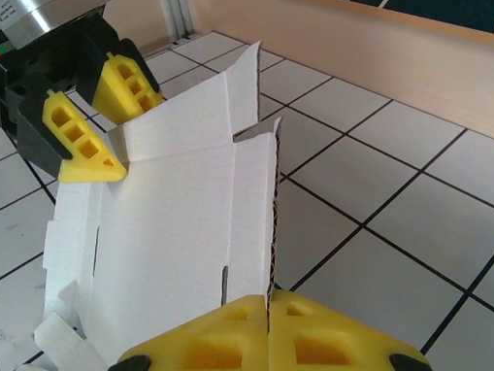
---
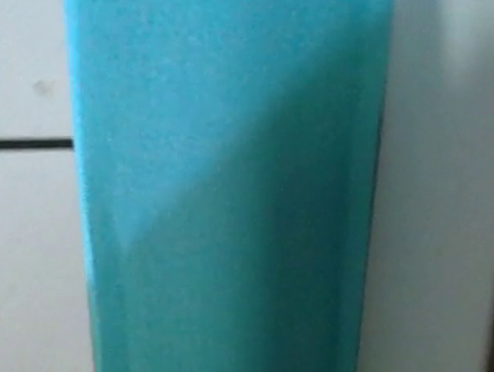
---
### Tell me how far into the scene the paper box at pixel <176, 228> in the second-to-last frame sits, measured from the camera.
approximately 17.5 cm

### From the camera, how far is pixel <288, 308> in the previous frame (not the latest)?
approximately 8.2 cm

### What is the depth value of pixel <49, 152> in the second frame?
approximately 20.5 cm

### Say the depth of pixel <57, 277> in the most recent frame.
approximately 21.0 cm

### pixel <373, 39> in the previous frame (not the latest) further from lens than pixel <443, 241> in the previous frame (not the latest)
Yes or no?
yes

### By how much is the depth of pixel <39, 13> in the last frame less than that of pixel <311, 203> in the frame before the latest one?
18.1 cm

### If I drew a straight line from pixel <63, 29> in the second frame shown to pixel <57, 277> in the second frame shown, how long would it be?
approximately 8.1 cm

